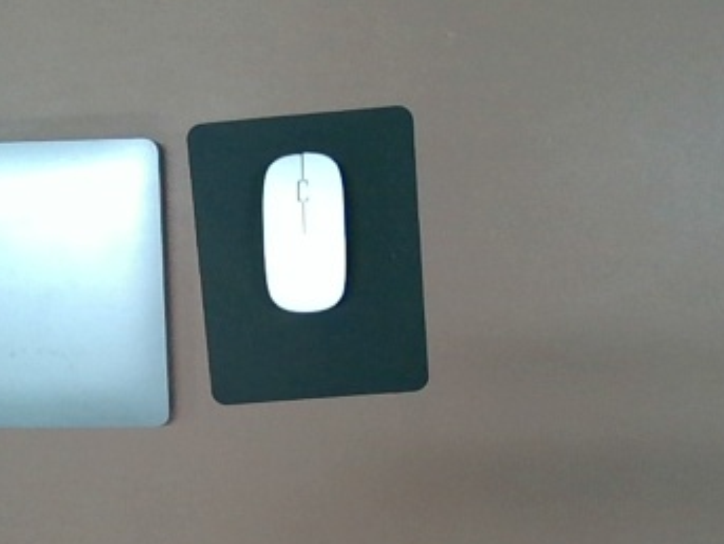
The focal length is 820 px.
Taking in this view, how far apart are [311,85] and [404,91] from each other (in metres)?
0.067

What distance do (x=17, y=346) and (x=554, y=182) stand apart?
414 mm

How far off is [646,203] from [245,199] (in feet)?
0.957

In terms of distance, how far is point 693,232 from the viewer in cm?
62.2

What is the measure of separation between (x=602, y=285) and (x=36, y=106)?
1.424 ft

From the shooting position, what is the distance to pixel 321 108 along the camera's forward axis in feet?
1.989

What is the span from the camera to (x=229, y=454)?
0.611 metres

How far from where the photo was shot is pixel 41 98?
0.596m

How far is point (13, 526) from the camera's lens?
1.984ft

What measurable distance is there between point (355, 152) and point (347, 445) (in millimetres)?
218

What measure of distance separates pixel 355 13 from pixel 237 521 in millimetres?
386

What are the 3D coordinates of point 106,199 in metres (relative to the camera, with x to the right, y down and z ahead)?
(-0.186, -0.053, 0.593)

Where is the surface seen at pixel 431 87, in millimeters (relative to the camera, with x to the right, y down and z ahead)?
(48, -130, 610)

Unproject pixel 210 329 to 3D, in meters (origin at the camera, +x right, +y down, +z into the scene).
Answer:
(-0.114, 0.043, 0.607)

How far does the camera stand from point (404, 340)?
0.614m

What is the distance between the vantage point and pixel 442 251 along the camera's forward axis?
0.614 meters

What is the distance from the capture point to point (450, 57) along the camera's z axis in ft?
2.000

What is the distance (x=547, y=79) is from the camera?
614 millimetres
